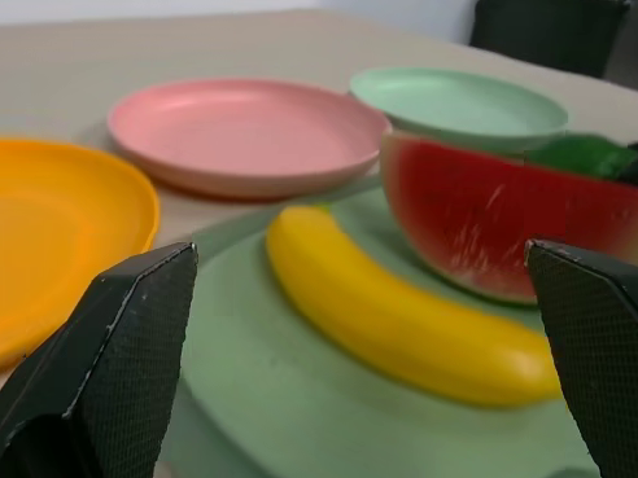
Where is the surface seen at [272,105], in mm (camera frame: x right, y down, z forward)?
(-39, -114, 429)

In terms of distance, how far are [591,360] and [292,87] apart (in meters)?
0.385

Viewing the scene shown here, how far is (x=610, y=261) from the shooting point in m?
0.082

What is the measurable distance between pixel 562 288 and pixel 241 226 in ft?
0.645

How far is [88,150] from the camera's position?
283 mm

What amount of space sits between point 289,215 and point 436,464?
117 mm

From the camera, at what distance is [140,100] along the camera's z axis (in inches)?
14.71

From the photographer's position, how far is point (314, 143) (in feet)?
1.222

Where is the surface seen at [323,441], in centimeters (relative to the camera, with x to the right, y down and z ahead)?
(0.1, 6.2, 16.0)

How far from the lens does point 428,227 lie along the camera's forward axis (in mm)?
214

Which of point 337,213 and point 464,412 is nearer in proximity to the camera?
point 464,412

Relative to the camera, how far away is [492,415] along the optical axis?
0.572ft

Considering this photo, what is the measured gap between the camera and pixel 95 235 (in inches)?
9.55

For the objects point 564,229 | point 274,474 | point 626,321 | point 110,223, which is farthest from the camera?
point 110,223

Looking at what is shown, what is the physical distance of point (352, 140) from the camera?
373mm

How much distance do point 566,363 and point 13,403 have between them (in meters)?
0.082

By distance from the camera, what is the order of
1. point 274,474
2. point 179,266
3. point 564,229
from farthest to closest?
point 564,229 → point 274,474 → point 179,266

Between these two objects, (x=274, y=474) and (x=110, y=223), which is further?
(x=110, y=223)

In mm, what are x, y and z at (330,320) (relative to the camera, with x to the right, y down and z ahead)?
(4, 29, 186)

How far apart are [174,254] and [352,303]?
10.5cm

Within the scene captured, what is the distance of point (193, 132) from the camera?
36.5cm

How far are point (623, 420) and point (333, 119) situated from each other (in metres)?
0.350

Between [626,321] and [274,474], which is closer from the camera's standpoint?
[626,321]
